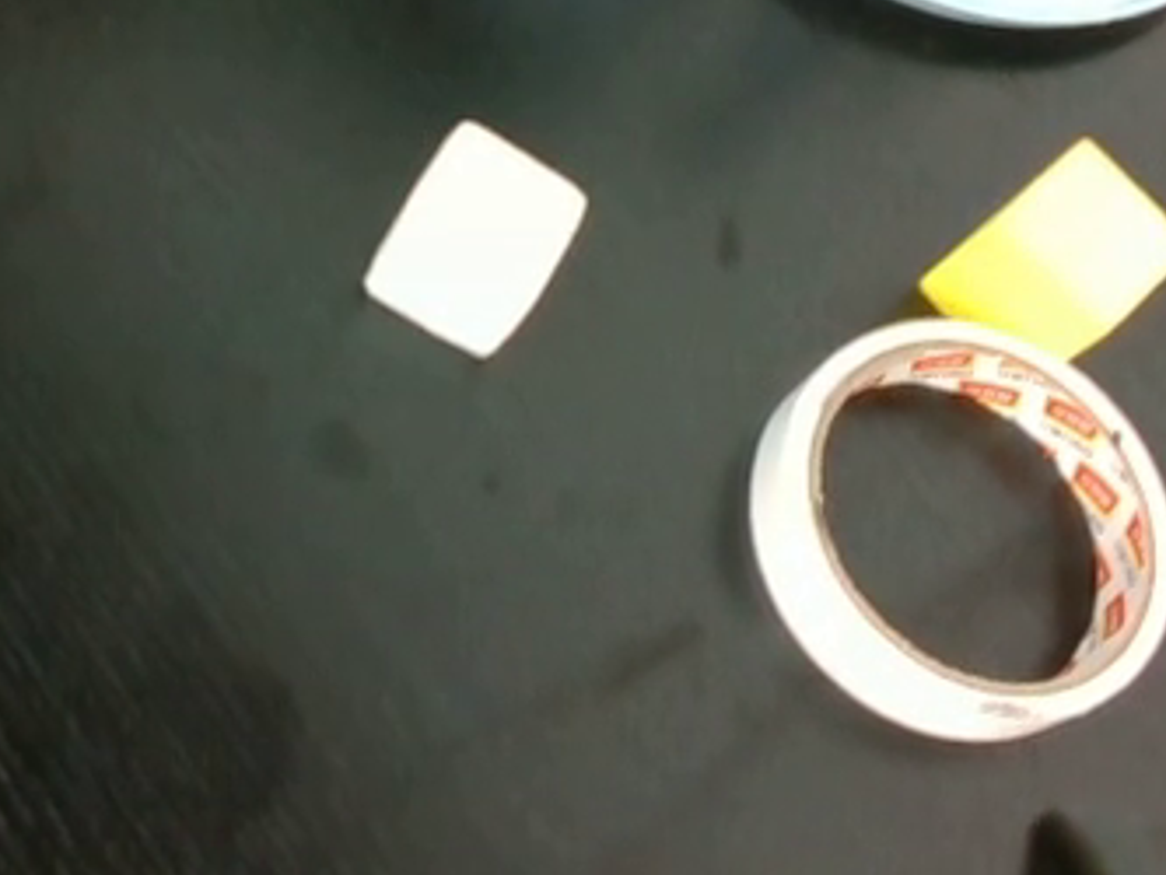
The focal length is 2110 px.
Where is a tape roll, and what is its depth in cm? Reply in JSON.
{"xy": [957, 526], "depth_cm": 48.6}
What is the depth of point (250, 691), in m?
0.429
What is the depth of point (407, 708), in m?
0.436
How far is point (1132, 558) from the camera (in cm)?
47.9
